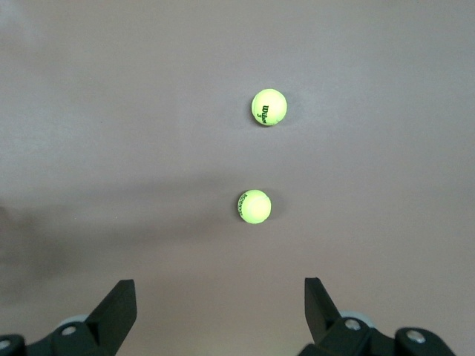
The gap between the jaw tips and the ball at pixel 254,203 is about 39 centimeters.
